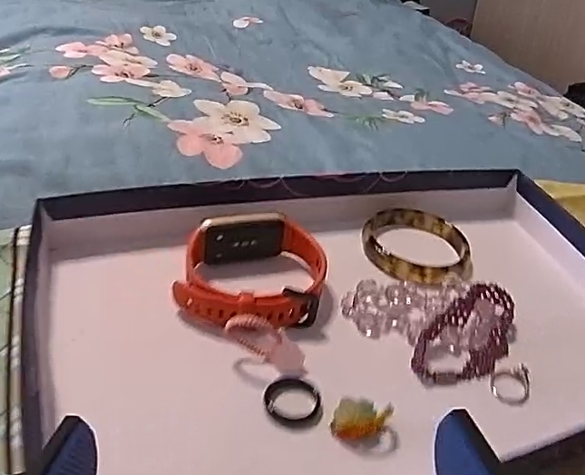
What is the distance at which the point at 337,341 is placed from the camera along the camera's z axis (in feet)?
0.798

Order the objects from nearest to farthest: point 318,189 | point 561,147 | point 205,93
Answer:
point 318,189 → point 205,93 → point 561,147

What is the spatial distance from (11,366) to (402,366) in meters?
0.167

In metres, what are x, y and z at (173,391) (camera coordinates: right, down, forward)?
(-0.046, 0.060, 0.209)

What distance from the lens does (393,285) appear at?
27.3 cm

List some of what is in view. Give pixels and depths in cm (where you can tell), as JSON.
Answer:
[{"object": "silver ring", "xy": [511, 382]}, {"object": "black ring", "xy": [291, 401]}, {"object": "orange-green ring", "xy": [361, 419]}, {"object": "tortoiseshell bangle", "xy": [415, 245]}, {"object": "purple bead bracelet", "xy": [463, 331]}, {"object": "orange watch", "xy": [250, 272], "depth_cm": 27.6}]

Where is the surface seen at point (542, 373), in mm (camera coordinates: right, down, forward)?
(120, 62, 241)

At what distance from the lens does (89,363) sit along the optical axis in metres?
0.214

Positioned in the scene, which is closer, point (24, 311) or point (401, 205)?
point (24, 311)

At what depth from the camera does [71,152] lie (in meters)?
0.466

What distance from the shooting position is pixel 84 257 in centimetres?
26.8

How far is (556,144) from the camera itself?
2.409 feet

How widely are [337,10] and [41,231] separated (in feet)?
3.912

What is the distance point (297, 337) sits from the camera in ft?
0.794

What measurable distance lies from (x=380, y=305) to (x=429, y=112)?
570 mm

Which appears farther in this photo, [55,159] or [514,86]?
[514,86]

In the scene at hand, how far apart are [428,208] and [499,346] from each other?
11.3 cm

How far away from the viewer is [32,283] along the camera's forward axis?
217 millimetres
